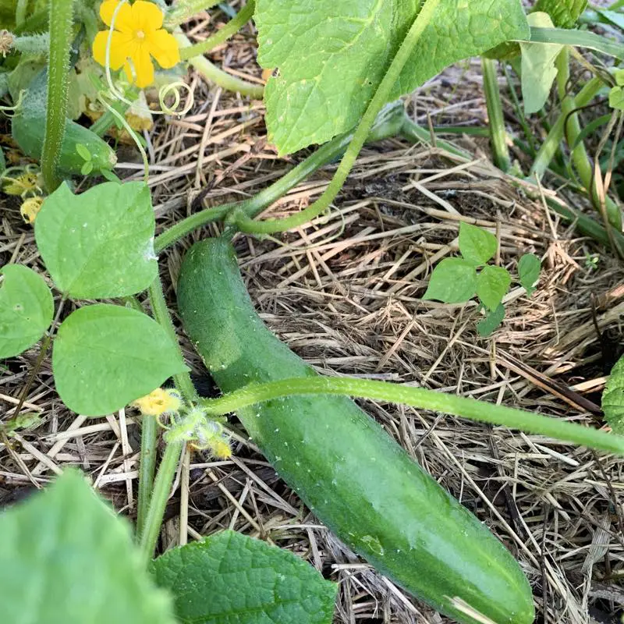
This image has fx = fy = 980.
Question: Next: the thick green stem at (x=287, y=182) or the wilted yellow flower at (x=158, y=402), which is closer to the camera?
A. the wilted yellow flower
B. the thick green stem
Answer: A

Question: Does the green leaf at (x=110, y=358) appear closer to the camera than the green cucumber at (x=71, y=139) in this picture?
A. Yes
B. No
Answer: A

Question: How far is the thick green stem at (x=287, y=182) located from the green leaf at (x=110, y=358)?
A. 6 inches
B. 8 inches
Answer: B

Question: How big is the depth gap between the surface at (x=514, y=350) and the surface at (x=363, y=491)?
A. 32 inches
B. 8 inches
C. 4 inches
D. 16 inches
Answer: C

Question: Of the surface at (x=52, y=533) and the surface at (x=153, y=459), which sits deeper in the scene?
A. the surface at (x=52, y=533)
B. the surface at (x=153, y=459)
Answer: B

Question: depth of the yellow flower petal at (x=115, y=48)
A. 5 inches
B. 22 inches
C. 10 inches
Answer: B

Question: In three-dimensional space, how far apart are the surface at (x=514, y=350) and the green cucumber at (x=71, y=139)?
A. 12 inches
B. 18 inches
Answer: A

